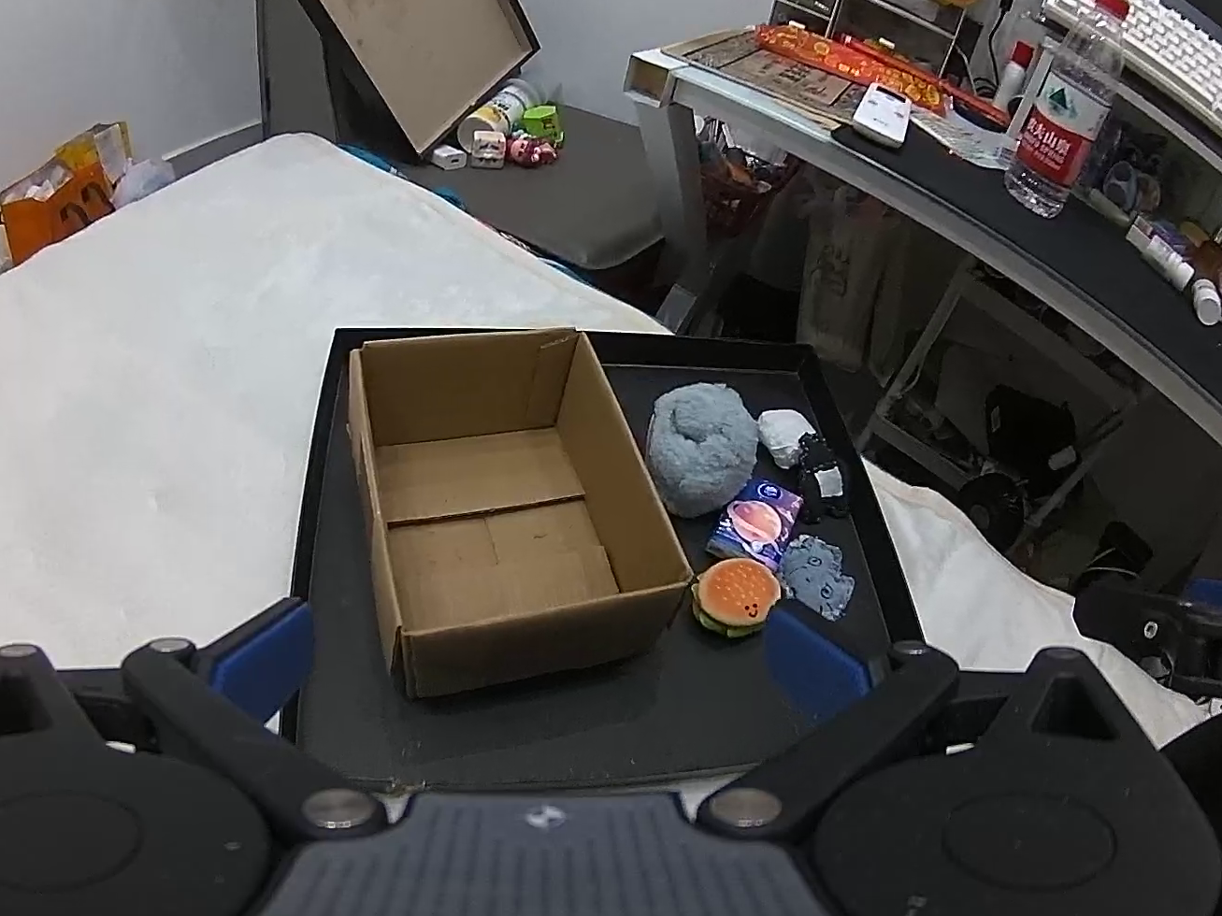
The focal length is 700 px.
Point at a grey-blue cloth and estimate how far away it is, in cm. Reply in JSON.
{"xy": [812, 576], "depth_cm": 45.1}
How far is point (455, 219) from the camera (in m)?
0.703
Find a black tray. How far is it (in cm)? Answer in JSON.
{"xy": [693, 707], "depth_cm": 40.0}
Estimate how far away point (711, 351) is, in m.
0.583
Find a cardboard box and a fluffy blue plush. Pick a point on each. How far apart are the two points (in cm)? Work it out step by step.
Cardboard box: at (522, 538), depth ≈ 45.7 cm
Fluffy blue plush: at (703, 433), depth ≈ 46.6 cm
Gap in the image plane ≈ 14.2 cm
Depth gap = 46.6 − 45.7 = 0.9 cm
Distance = √(gap in the image plane² + depth gap²) = √(14.2² + 0.9²) = 14.2 cm
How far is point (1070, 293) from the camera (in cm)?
39.5
